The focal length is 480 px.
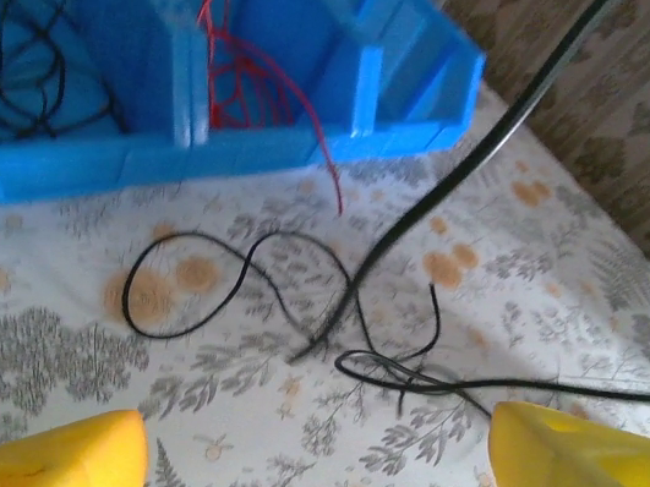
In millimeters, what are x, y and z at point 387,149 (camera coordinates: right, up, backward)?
(58, 86, -446)

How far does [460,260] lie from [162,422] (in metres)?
0.30

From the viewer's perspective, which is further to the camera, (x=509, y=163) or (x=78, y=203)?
(x=509, y=163)

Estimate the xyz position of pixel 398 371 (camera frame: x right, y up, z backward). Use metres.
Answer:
(0.053, -0.092, -0.342)

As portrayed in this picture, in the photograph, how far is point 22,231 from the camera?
11.14 inches

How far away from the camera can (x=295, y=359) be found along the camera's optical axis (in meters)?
0.31

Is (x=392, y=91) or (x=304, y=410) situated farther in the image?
(x=392, y=91)

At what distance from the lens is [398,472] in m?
0.29

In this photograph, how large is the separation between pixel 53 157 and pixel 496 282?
37.7cm

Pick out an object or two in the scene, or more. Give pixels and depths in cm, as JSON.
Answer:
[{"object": "table", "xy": [23, 365], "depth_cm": 24.1}]

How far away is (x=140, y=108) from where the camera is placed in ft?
1.08

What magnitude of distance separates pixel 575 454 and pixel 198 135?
28.3 cm

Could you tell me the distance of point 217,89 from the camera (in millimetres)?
438

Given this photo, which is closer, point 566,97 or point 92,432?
point 92,432

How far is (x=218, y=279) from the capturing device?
324 mm

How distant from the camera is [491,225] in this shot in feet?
1.66

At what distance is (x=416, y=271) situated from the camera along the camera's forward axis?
16.35 inches

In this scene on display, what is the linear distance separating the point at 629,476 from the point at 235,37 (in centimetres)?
51.1
